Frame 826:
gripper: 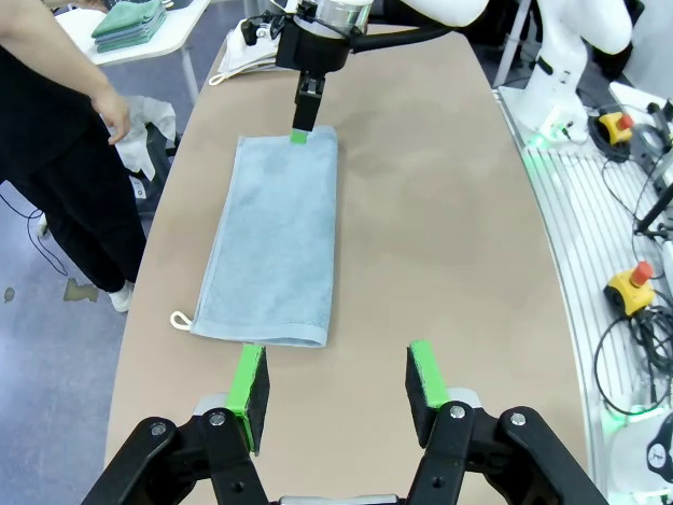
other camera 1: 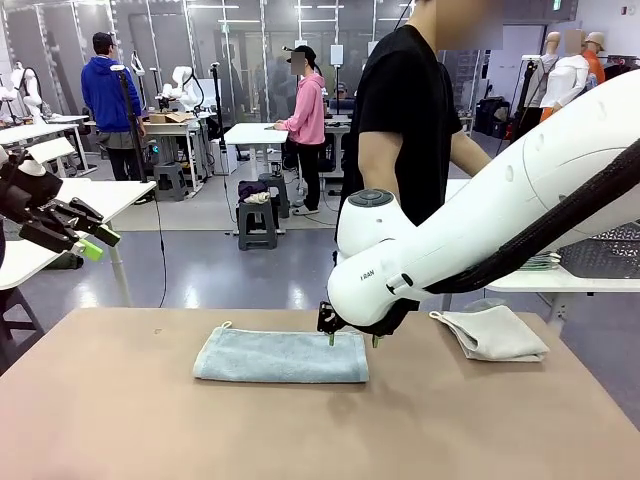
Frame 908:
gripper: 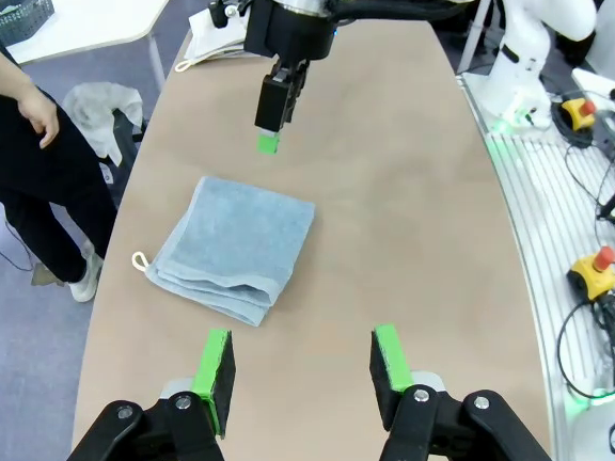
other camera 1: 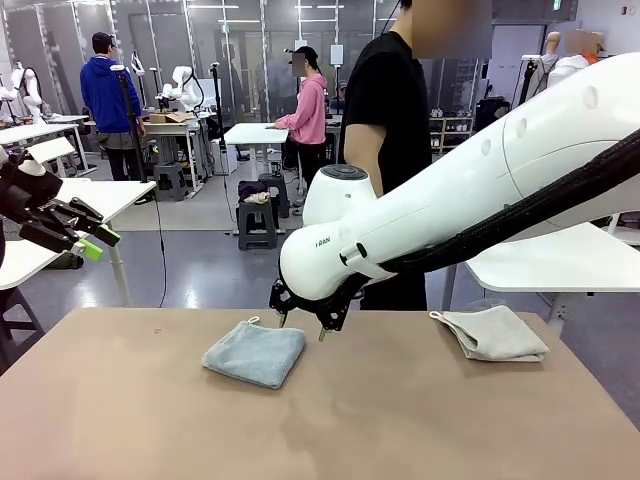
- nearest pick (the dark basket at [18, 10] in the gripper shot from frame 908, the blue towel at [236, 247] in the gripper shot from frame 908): The blue towel.
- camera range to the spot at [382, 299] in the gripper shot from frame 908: 47.9 cm.
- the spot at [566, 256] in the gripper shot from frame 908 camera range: 67.7 cm.
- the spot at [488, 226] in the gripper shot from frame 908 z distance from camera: 54.1 cm.
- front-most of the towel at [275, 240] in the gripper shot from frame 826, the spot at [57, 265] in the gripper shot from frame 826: The towel at [275, 240] in the gripper shot from frame 826.
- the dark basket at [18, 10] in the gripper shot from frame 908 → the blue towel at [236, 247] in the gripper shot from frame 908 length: 116.6 cm.
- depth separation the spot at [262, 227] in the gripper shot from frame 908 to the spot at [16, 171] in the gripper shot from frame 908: 18.4 cm.
